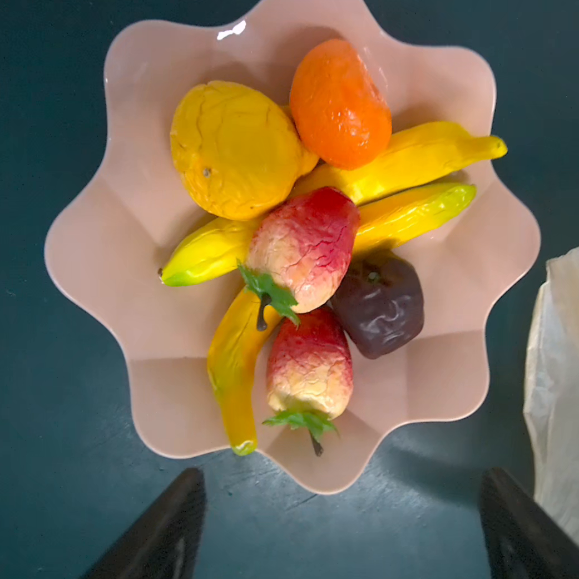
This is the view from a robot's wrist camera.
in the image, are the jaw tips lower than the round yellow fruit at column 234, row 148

Yes.

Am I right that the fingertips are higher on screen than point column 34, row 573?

Yes.

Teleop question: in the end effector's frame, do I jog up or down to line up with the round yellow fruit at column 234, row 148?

It's up.

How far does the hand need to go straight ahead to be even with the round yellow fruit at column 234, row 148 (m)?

I'd say 0.116 m.

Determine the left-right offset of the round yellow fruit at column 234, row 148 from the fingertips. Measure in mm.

Probably 50 mm to the left.

